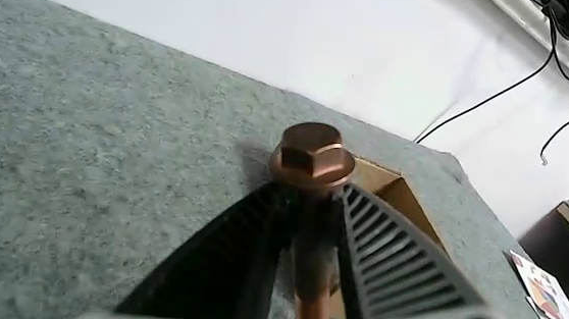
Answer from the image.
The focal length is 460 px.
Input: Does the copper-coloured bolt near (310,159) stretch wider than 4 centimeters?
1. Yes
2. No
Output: 2
